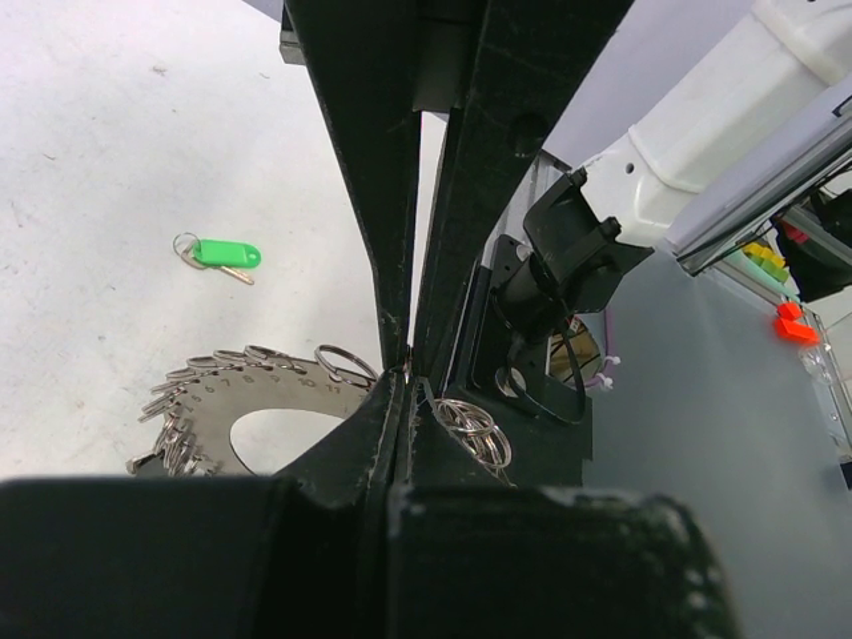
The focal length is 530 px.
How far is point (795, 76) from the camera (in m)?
0.279
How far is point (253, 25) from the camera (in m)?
0.564
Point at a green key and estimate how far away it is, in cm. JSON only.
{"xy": [211, 252], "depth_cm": 37.9}
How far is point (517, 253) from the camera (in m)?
0.533
